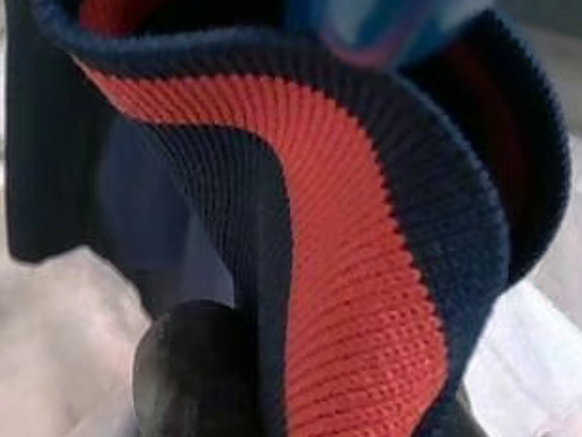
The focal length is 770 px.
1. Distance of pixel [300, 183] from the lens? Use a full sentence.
Seen from the camera, pixel [300, 183] lies at a depth of 2.4 in.
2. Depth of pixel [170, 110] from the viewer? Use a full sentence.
The picture puts pixel [170, 110] at a depth of 2.5 in.
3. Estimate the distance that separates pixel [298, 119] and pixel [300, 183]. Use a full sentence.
The distance of pixel [298, 119] from pixel [300, 183] is about 0.2 in.
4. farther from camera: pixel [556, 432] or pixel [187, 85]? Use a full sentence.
Seen from the camera, of pixel [556, 432] and pixel [187, 85] the further one is pixel [556, 432].
